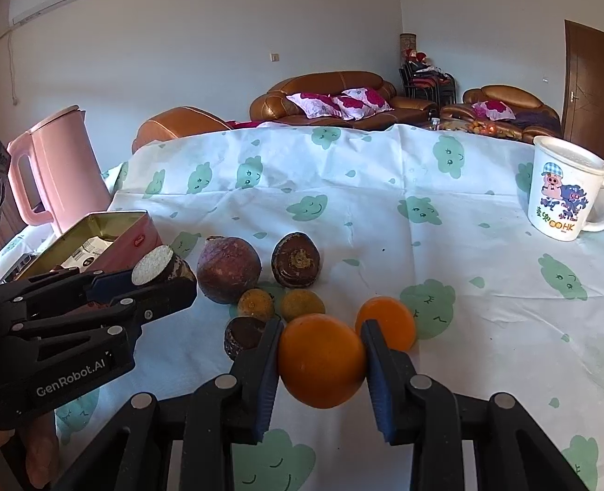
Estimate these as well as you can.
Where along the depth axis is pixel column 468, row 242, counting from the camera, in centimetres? 23.6 cm
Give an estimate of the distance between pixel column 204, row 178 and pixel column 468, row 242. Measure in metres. 0.386 m
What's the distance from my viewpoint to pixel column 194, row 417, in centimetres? 5.8 cm
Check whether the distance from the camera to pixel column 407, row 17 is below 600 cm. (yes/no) Yes
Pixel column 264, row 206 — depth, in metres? 0.339 m
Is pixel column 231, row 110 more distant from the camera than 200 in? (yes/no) No
